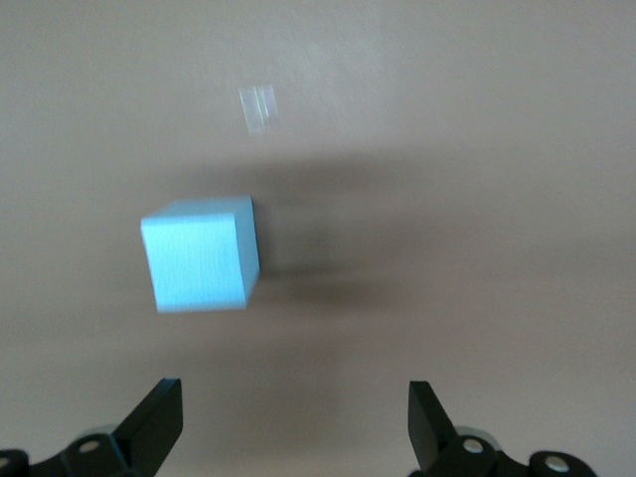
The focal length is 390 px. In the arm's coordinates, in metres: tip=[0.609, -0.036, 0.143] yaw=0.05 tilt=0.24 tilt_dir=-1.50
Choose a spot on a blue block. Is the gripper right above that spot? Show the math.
Blue block: pixel (199, 254)
Spot straight below the gripper: (306, 261)
Error right in the image ≈ -0.058 m
Error up in the image ≈ 0.036 m
Image right, in the arm's axes = (cos(yaw), sin(yaw)) = (cos(0.05), sin(0.05)) = (0.999, 0.050)
Image up, in the arm's axes = (-sin(yaw), cos(yaw)) = (-0.050, 0.999)
Move = error right × image right + error up × image up = -0.058 × (0.999, 0.050) + 0.036 × (-0.050, 0.999) = (-0.060, 0.033) m
Goal = tip + move = (0.609, -0.036) + (-0.060, 0.033) = (0.549, -0.003) m
Length of the move = √((-0.060)² + 0.033²) = 0.068 m
Lined up (within 0.02 m)? 0.068 ≥ 0.02, so no
